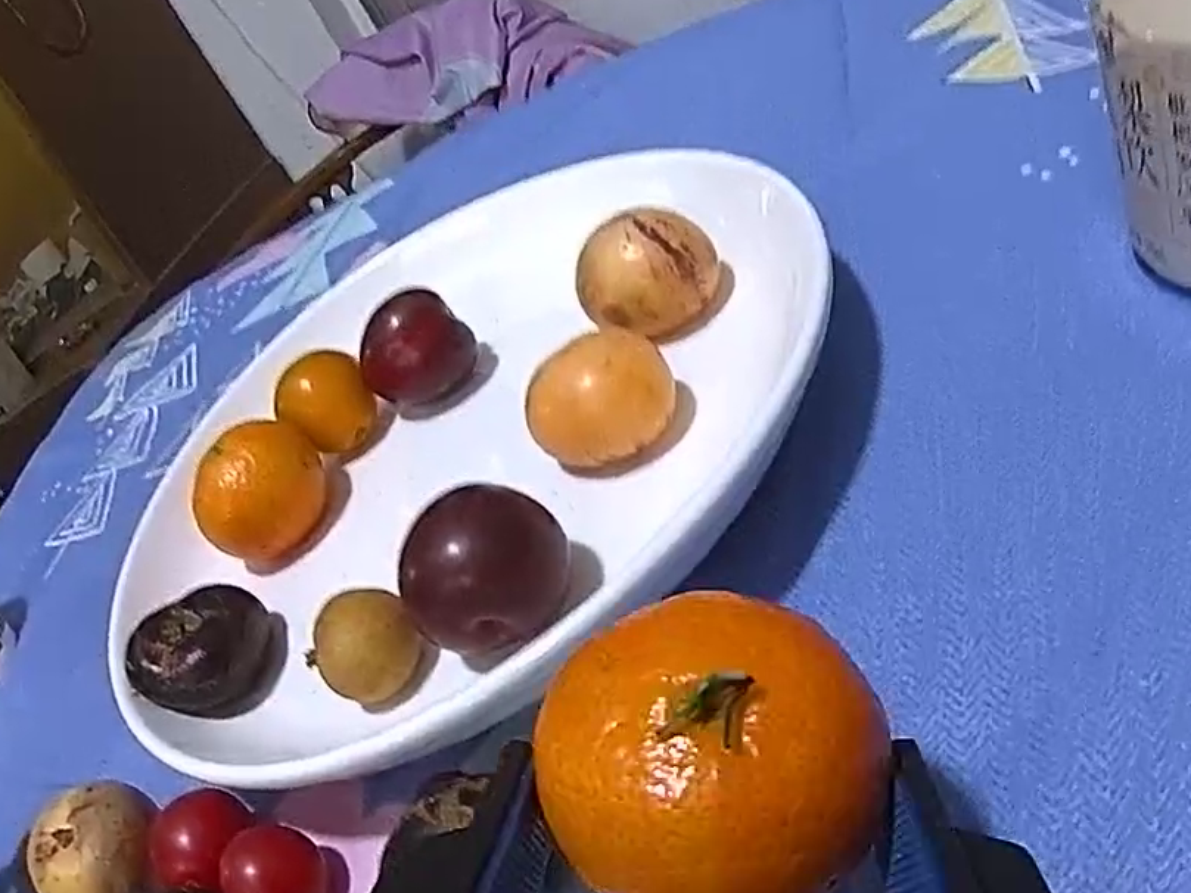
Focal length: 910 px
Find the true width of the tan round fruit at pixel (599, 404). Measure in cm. ~3.9 cm
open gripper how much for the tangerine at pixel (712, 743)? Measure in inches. ~1.7 in
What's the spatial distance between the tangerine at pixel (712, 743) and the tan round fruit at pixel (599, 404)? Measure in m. ~0.139 m
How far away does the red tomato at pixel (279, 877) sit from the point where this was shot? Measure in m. ~0.177 m
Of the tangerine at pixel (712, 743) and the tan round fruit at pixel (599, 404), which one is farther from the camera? the tan round fruit
